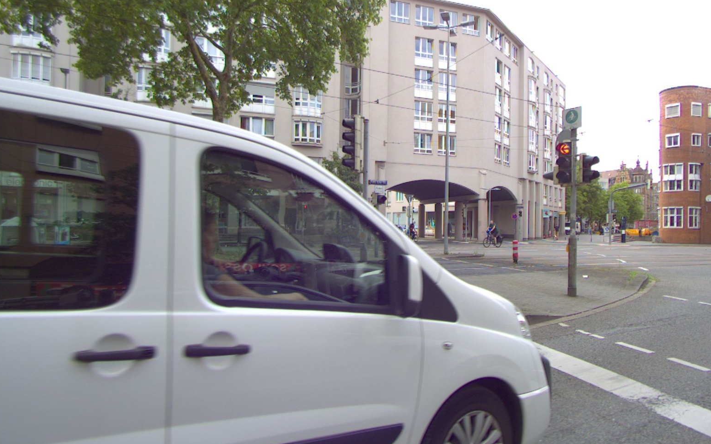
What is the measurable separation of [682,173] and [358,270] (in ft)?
202

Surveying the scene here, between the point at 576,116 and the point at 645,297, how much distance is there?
365 centimetres

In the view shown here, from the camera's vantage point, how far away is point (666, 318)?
687 centimetres

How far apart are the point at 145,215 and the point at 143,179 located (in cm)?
12

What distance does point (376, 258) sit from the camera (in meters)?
2.03

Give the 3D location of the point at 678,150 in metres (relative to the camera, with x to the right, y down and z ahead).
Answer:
(37.46, -7.99, 51.69)

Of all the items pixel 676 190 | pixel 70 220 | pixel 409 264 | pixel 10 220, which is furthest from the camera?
pixel 676 190

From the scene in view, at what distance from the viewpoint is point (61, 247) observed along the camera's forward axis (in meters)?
1.55

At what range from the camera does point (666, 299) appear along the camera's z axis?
27.6 feet

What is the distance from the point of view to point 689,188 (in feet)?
169

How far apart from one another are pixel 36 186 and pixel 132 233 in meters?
0.41

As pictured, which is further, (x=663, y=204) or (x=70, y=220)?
(x=663, y=204)

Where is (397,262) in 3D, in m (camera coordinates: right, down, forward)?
(0.18, 0.16, 1.88)

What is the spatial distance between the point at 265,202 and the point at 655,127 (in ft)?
210

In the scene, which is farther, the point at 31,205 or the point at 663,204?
the point at 663,204

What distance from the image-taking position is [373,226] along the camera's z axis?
206cm

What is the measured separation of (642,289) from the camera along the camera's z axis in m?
9.63

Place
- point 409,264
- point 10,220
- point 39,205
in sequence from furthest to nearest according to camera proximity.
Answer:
point 409,264 → point 39,205 → point 10,220

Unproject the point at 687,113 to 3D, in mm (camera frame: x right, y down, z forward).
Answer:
(38414, -12113, 51498)

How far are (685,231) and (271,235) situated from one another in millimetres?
61388

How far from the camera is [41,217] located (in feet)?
5.12

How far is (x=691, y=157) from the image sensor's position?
168 feet

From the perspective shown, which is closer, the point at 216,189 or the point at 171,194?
the point at 171,194
